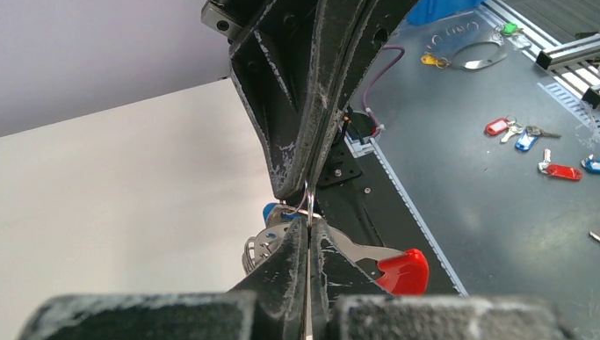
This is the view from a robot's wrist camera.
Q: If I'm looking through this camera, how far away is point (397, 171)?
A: 58.0 centimetres
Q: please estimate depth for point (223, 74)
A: 85.6 centimetres
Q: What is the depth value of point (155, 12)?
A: 72.2 centimetres
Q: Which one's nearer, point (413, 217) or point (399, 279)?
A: Point (399, 279)
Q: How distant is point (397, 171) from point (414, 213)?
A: 7.8 centimetres
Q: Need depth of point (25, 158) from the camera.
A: 69.4 centimetres
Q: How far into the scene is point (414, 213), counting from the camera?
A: 52.9 centimetres
